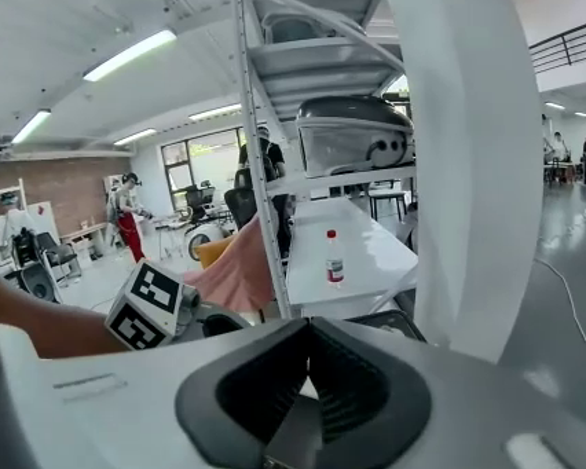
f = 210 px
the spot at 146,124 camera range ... 396.2 centimetres
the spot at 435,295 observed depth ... 52.0 centimetres
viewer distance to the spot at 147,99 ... 308.3 centimetres
